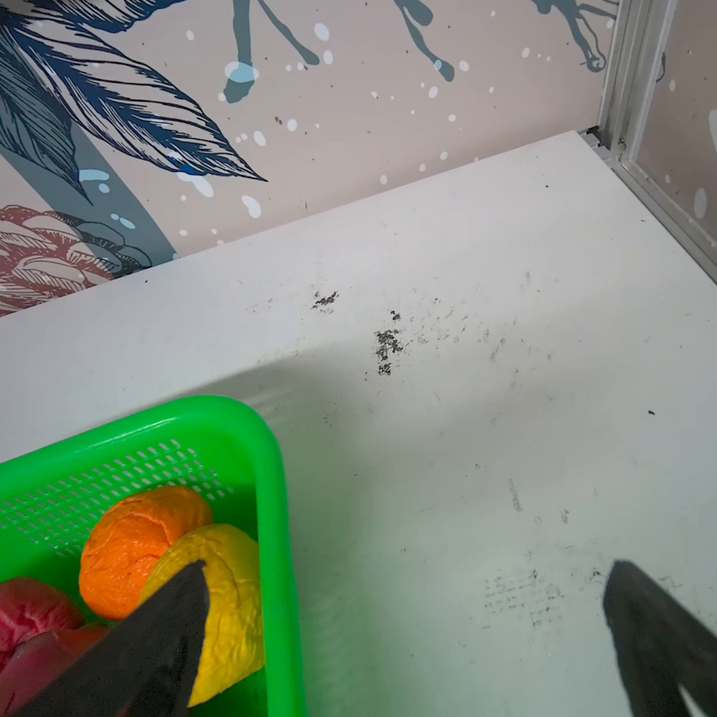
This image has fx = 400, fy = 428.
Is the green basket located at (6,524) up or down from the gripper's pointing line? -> down
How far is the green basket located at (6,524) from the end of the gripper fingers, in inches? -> 12.4 in
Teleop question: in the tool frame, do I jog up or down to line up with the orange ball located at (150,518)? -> down
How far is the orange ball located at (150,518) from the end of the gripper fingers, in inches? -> 8.4 in
